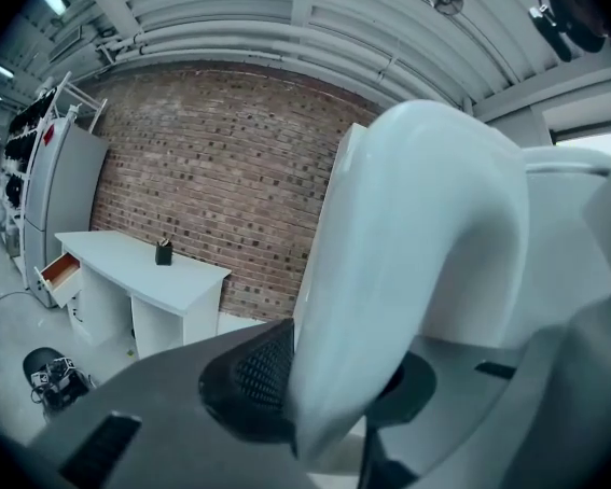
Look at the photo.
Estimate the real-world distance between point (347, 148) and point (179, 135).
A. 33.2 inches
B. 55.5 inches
B

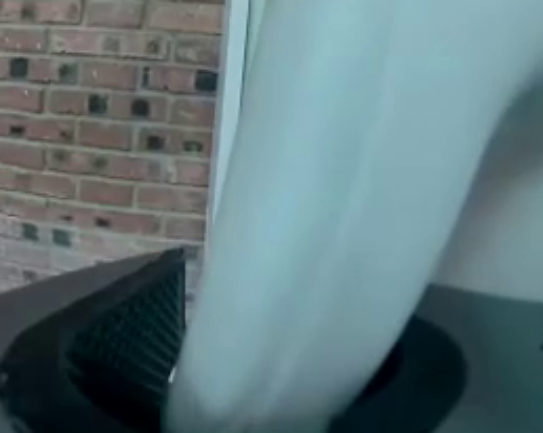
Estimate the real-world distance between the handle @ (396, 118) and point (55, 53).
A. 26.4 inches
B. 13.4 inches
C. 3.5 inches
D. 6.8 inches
A

